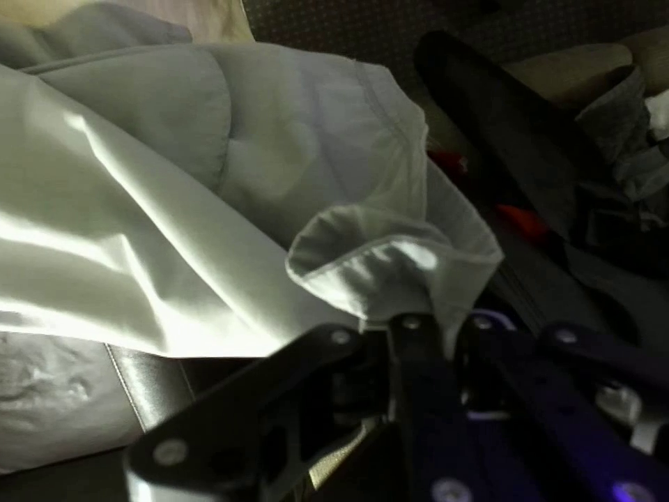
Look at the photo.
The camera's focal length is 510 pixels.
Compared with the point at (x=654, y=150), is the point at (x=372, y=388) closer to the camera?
Yes.
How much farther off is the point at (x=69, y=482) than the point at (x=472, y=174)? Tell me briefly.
About 252 mm.
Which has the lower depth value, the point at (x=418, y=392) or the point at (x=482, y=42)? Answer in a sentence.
The point at (x=418, y=392) is the nearer one.
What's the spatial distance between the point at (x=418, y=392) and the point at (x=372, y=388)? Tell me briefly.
31 mm
